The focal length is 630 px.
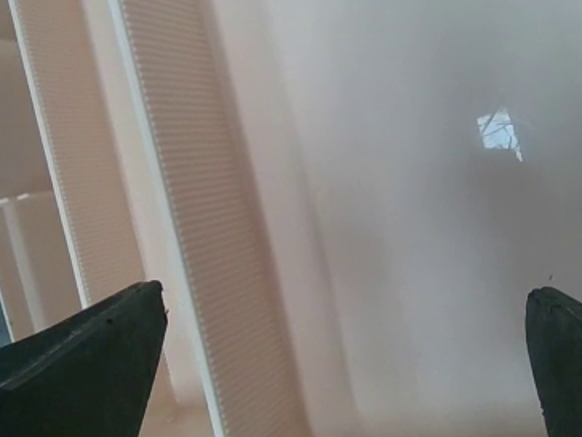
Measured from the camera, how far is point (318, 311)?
0.694 ft

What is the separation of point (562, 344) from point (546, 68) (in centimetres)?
8.2

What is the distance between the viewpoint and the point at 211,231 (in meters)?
0.201

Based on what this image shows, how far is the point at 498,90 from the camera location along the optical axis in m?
0.172

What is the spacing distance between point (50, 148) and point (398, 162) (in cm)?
18.7

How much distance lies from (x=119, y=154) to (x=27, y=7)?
80 mm

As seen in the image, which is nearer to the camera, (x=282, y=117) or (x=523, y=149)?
(x=523, y=149)

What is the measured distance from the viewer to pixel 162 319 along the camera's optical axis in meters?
0.155

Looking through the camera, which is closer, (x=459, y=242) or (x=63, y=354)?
(x=63, y=354)

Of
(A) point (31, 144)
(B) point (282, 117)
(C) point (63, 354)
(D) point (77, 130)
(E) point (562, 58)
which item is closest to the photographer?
(C) point (63, 354)

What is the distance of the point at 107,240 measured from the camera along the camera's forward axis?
32.3 cm

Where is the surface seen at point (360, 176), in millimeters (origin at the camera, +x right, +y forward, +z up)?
(22, 197, 13)

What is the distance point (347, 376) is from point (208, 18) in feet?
0.425

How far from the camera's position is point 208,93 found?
0.700ft

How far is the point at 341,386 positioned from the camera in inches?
8.33

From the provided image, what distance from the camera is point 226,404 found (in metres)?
0.191

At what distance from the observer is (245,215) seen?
217mm

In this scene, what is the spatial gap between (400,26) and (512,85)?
0.038 meters

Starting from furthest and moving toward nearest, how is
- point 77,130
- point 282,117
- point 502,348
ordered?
point 77,130 → point 282,117 → point 502,348

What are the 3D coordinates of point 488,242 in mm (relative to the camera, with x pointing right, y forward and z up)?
(58, 179, -7)

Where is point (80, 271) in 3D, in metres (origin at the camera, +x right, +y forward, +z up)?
(-0.100, 0.310, -0.025)

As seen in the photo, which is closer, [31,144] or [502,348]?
[502,348]

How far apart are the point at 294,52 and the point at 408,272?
79 mm
